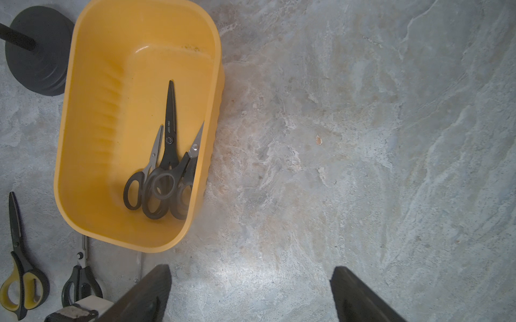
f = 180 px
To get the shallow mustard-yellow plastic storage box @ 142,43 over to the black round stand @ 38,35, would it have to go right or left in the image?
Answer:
left
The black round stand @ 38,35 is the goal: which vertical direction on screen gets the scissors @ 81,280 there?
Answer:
up
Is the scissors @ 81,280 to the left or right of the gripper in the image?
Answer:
left
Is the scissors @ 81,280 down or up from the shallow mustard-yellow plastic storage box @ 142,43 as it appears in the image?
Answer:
down
